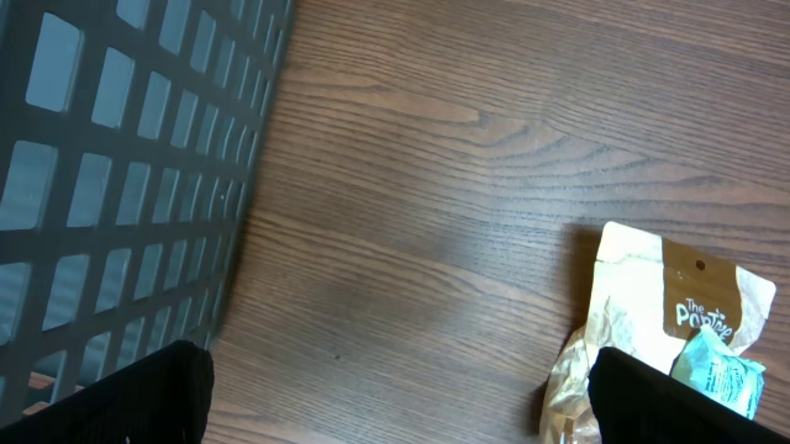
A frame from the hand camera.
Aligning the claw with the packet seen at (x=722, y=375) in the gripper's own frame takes 19.5 cm right and 11.3 cm down.
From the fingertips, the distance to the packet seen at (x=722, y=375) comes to 24.7 cm.
